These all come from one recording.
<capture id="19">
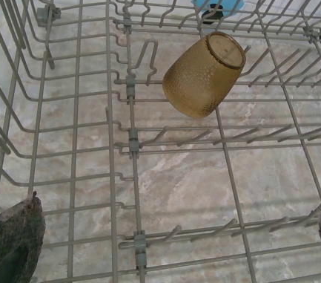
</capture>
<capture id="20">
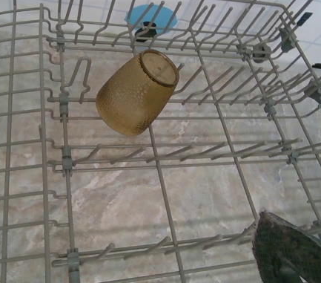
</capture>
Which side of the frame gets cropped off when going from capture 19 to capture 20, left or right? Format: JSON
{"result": "left"}

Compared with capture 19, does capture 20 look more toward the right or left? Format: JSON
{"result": "right"}

